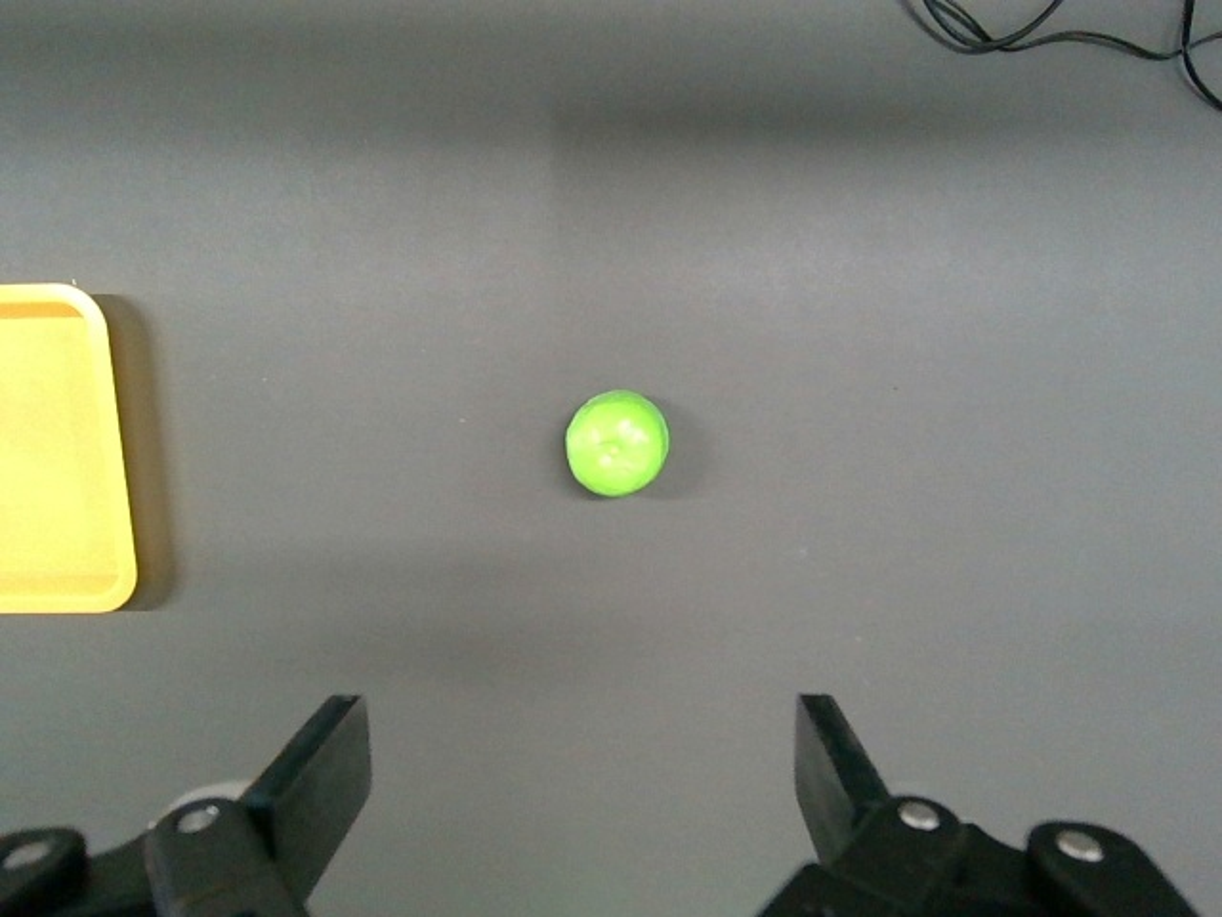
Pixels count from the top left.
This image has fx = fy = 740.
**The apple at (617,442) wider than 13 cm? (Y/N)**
N

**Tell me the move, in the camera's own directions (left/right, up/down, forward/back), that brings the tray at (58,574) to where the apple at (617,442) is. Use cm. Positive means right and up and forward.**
[48.1, 11.0, -11.2]

